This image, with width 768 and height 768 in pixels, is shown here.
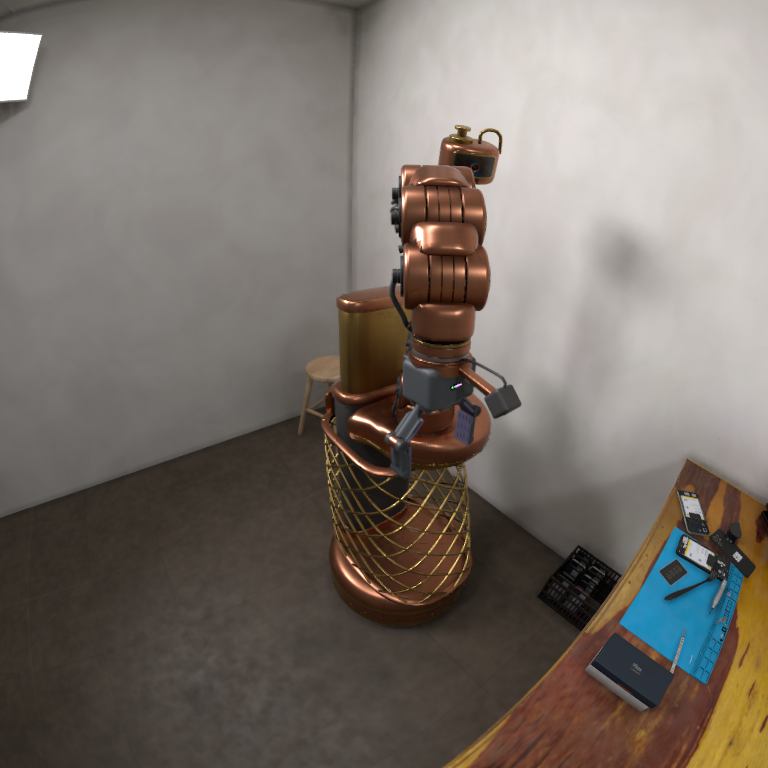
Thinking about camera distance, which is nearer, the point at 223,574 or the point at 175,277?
the point at 223,574

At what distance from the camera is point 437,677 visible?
102.9cm

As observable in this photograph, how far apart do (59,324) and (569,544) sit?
2.583 meters

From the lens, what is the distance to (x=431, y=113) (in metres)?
1.364

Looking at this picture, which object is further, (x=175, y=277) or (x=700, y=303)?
(x=175, y=277)

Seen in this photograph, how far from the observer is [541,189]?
3.667 feet

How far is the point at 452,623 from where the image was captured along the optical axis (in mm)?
1226

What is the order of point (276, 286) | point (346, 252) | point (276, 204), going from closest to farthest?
1. point (276, 204)
2. point (276, 286)
3. point (346, 252)

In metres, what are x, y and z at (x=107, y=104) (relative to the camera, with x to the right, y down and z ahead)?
(-1.240, -1.254, 1.022)

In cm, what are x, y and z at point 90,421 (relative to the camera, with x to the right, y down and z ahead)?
(-157.4, 20.1, 158.3)

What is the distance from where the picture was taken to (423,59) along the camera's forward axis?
126.4cm

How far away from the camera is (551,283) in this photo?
121.7 centimetres

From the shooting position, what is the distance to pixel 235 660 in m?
1.033

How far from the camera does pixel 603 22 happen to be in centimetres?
64.7

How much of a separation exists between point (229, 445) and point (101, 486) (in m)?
0.859

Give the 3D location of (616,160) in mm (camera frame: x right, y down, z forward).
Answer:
(719, -691, 862)

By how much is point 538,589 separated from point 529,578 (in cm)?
6.8

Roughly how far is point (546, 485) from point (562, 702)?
1152 mm

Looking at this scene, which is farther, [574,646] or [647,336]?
[647,336]

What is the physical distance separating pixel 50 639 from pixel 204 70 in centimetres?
265.5

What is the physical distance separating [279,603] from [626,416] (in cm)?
147.1

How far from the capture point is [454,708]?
918 mm

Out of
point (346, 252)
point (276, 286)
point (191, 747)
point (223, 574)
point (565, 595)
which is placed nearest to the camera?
point (191, 747)
